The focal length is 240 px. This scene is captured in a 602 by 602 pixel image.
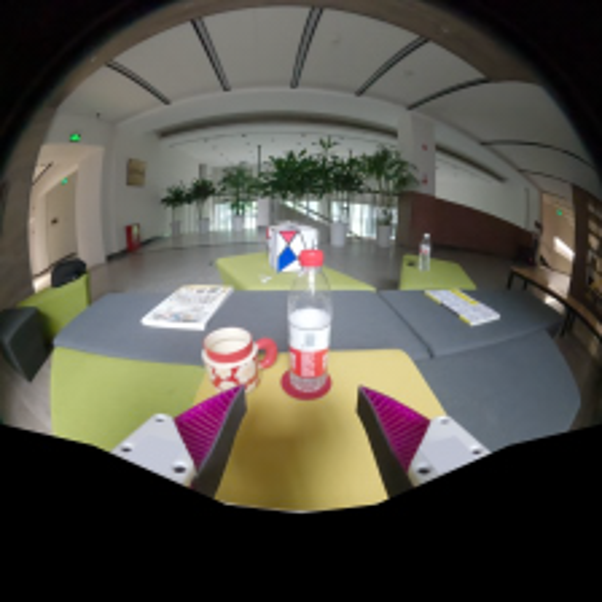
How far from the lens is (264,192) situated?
3863mm

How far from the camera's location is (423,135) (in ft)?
11.147

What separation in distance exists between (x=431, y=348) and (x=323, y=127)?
19.890 feet

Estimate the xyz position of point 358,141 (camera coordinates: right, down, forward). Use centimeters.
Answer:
(161.4, -448.1, 536.0)

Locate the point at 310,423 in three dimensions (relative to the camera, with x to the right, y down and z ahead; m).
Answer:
(0.013, 0.185, 0.320)

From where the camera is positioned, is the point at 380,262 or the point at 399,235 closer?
the point at 380,262

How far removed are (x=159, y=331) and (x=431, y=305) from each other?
975 mm

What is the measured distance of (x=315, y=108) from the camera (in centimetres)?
370.4

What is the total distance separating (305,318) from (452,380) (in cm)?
39.9

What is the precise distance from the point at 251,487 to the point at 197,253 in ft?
12.853

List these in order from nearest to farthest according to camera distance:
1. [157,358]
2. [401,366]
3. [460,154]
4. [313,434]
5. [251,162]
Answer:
[313,434], [401,366], [157,358], [460,154], [251,162]

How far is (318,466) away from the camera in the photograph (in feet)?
0.825

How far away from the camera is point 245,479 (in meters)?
0.227

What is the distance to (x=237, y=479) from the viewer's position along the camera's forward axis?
22.6cm

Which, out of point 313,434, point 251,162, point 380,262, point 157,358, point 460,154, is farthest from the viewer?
point 251,162

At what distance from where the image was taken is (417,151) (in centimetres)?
355.0

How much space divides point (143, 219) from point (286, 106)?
415.1 centimetres

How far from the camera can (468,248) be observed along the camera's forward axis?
4625mm

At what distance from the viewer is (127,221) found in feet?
12.696

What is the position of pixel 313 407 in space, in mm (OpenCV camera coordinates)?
(19, 171, 350)

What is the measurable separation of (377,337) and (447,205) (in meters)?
5.100

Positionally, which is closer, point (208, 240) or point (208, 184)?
point (208, 240)

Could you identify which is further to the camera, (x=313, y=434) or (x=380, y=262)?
(x=380, y=262)
